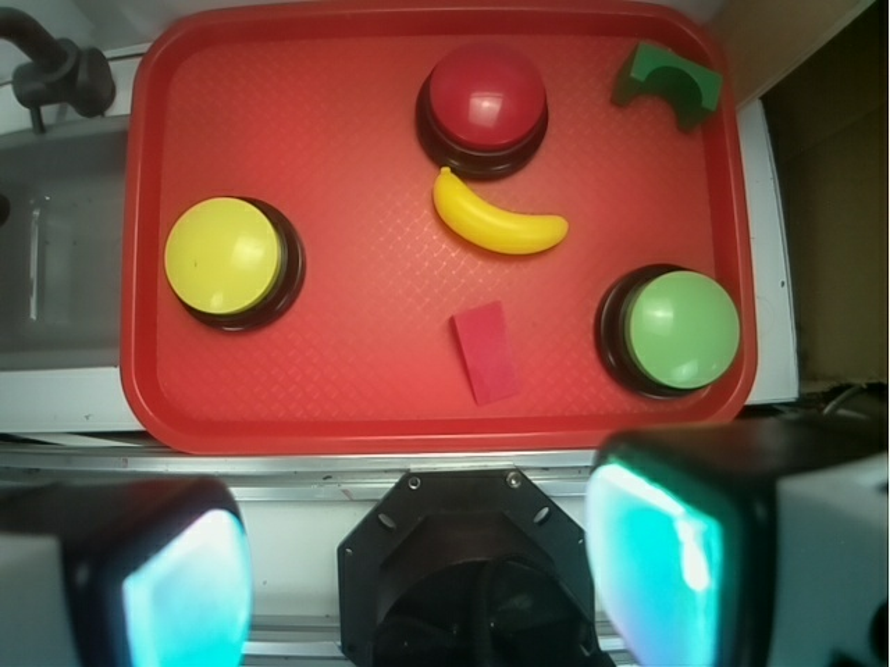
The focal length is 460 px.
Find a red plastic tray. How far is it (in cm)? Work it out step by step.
Position in the image: (280, 104)
Edge pixels: (127, 227), (746, 227)
Size in the image = 746 − 127 = 619 px
Real size ≈ 39.2 cm
Distance from the camera = focal length × real size / size in the image = 460 × 39.2 / 619 = 29.1 cm
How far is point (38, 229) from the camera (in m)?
0.301
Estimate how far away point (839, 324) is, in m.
0.273
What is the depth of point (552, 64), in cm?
30.4
